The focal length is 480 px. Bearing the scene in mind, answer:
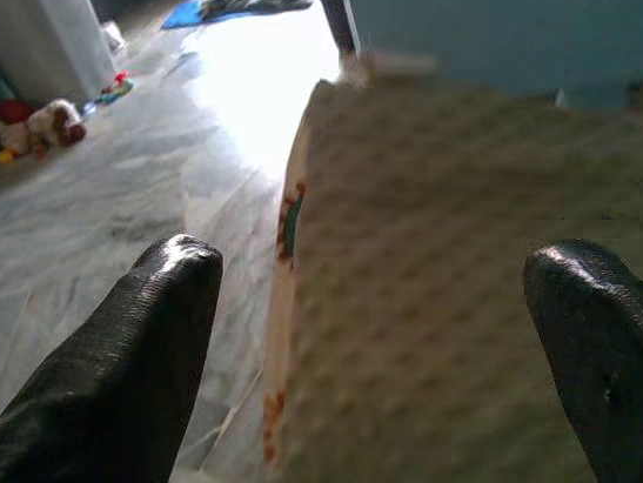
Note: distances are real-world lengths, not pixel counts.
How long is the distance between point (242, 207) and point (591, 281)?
102.3cm

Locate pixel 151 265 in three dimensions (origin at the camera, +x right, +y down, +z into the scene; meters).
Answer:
(-0.030, 0.004, 0.087)

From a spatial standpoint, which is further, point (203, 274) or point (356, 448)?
point (356, 448)

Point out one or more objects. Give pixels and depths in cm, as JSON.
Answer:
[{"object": "pillow", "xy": [456, 308], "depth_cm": 26.1}]

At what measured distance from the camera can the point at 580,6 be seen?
1.014 feet

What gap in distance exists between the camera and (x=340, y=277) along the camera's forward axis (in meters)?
0.290

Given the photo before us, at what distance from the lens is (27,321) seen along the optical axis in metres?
0.934

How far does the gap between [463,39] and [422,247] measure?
14.8 cm

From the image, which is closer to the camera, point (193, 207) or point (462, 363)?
point (462, 363)

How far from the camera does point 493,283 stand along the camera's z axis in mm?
266

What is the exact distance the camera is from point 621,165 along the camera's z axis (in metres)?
0.300

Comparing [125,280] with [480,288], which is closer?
[125,280]

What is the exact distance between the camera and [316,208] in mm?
320

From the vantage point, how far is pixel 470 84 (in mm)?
328

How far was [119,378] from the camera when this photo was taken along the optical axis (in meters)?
0.062

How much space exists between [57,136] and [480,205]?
1470 mm

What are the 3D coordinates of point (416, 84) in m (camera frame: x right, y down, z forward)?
(0.064, -0.106, 0.320)

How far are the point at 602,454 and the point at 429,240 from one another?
0.221 metres
